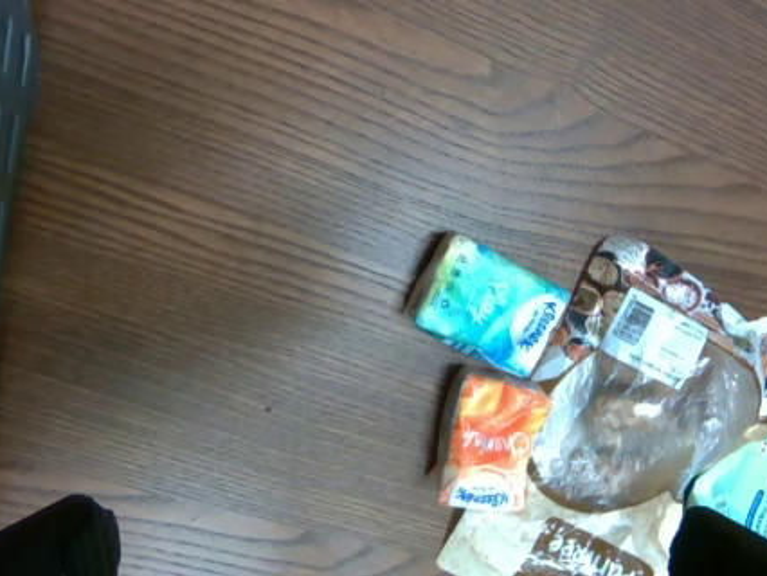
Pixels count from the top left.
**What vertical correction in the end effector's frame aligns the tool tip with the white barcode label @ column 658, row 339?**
down: 77 millimetres

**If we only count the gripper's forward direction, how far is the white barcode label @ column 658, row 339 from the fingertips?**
217 millimetres

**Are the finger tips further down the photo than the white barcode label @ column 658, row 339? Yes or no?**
yes

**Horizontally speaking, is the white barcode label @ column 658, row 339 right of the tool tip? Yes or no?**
yes

